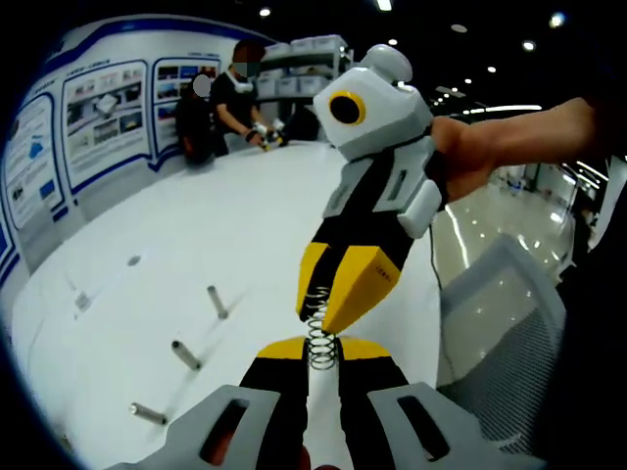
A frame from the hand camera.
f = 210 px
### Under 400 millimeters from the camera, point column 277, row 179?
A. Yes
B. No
B.

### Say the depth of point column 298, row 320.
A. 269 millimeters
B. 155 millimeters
A.

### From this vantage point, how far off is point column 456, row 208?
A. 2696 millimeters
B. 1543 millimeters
A.

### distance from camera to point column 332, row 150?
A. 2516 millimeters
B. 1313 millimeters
B.

